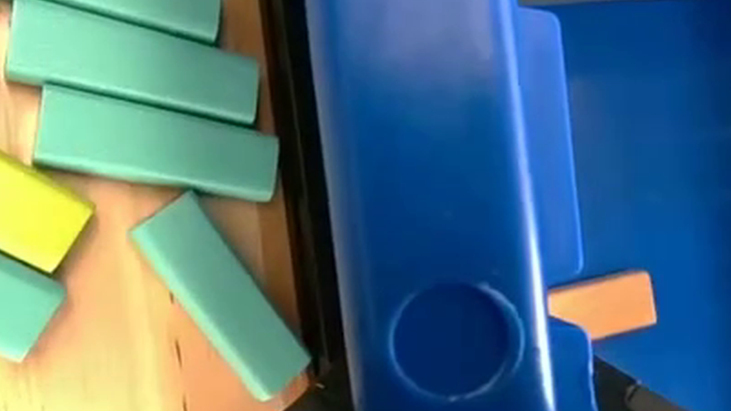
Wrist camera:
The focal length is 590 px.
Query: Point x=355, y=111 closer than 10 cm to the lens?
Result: Yep.
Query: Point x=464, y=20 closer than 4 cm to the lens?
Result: Nope.
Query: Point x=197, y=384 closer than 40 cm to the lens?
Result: Yep.
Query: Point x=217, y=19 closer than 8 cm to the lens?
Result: Nope.
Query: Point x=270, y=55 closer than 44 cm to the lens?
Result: Yep.
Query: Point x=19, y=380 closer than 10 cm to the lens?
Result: Nope.
